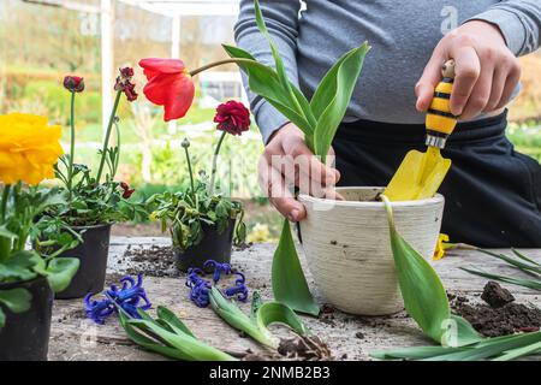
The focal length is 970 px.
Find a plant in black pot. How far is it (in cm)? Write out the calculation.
Pixel: (91, 197)
Edges: (79, 296), (120, 70)
Size in pixels = sqrt((120 - 79)^2 + (296 - 70)^2) = 230 px
Physical size: about 30.0 cm
Depth = focal length * physical size / size in pixels = 970 * 30.0 / 230 = 126.5 cm
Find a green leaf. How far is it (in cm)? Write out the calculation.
Pixel: (426, 292)
Edges: (382, 196), (457, 345)
Size in pixels = sqrt((457 - 382)^2 + (345 - 196)^2) = 167 px
Physical size: about 19.0 cm
Depth = focal length * physical size / size in pixels = 970 * 19.0 / 167 = 110.4 cm
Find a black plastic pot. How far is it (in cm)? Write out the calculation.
Pixel: (88, 262)
Edges: (77, 297), (100, 225)
Size in pixels = sqrt((100 - 77)^2 + (297 - 225)^2) = 76 px
Physical size: about 9.8 cm
Depth = focal length * physical size / size in pixels = 970 * 9.8 / 76 = 125.1 cm
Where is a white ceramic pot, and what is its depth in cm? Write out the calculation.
Pixel: (363, 247)
Edges: (314, 278), (443, 197)
Size in pixels = sqrt((443 - 314)^2 + (278 - 197)^2) = 152 px
Physical size: about 18.3 cm
Depth = focal length * physical size / size in pixels = 970 * 18.3 / 152 = 116.8 cm
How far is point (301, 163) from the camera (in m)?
1.244
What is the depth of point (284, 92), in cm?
120.0
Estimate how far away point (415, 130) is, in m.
1.613
